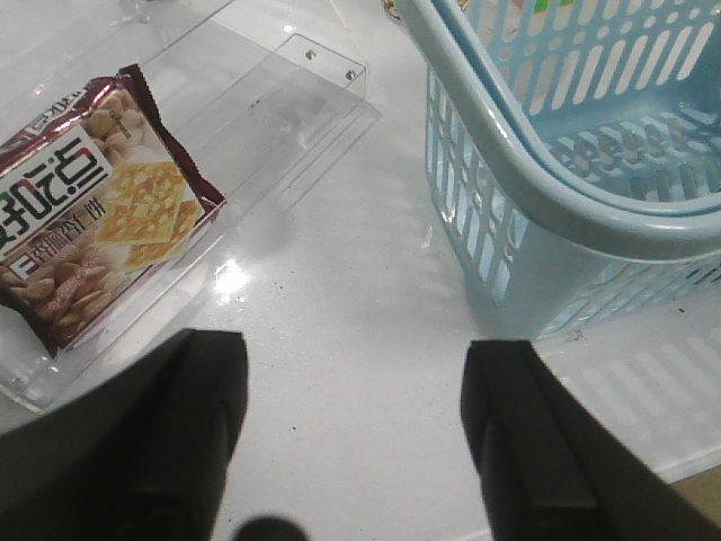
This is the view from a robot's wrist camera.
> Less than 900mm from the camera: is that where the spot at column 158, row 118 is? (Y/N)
Y.
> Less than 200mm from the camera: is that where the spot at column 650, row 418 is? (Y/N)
N.
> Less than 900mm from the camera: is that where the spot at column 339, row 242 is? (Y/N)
Y.
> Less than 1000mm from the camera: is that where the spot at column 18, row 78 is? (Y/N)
Y.
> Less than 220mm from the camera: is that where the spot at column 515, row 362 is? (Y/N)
Y.
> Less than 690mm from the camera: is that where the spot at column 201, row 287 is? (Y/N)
Y.
